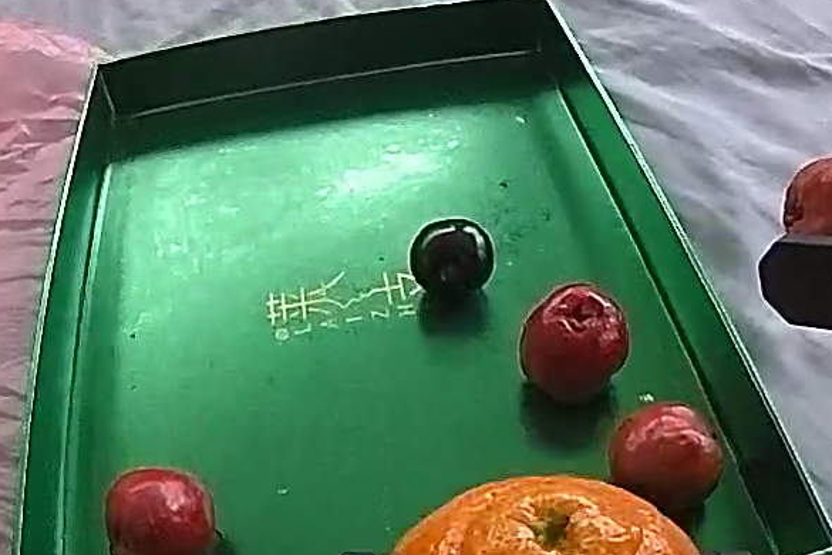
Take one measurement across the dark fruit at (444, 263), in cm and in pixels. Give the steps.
Actual span ≈ 3.0 cm
Endpoints: (415, 283), (489, 234)
Span in pixels = √((489 - 415)² + (283 - 234)²) = 89 px
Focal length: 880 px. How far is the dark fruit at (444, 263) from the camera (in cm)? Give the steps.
Distance from the camera = focal length × actual span / span in pixels = 880 × 3.0 / 89 = 29.7 cm
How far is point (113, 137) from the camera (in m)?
0.36
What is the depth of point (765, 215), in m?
0.32
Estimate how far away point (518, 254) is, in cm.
32.0
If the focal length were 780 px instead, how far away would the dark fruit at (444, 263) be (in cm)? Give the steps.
Distance from the camera = focal length × actual span / span in pixels = 780 × 3.0 / 89 = 26.3 cm
